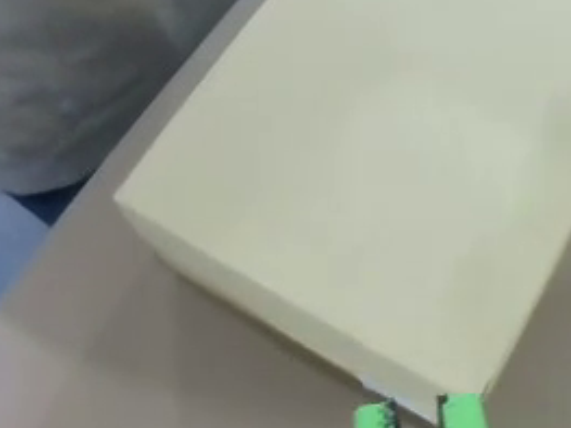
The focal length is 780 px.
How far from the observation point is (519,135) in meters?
0.396

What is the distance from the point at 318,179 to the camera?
399mm

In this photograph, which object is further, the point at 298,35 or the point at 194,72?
the point at 194,72

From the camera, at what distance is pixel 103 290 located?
0.512 m

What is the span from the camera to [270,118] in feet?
1.365

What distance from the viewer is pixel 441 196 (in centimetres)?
38.6

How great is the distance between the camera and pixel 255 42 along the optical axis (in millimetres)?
437

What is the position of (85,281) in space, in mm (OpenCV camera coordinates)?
(-135, 45, 516)

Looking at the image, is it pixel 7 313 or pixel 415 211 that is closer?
pixel 415 211

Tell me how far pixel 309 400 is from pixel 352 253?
133mm

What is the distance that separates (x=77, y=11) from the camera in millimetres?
529

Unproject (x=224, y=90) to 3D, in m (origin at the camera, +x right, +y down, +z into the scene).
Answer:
(-0.034, -0.068, 0.426)

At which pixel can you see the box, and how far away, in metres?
[417, 109], 0.409 metres

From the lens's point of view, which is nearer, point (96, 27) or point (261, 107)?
point (261, 107)

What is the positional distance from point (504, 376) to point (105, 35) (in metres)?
0.371

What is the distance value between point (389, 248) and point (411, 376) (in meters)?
0.063

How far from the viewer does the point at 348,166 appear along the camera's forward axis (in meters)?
0.400

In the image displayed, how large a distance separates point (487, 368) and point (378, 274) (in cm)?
6.9
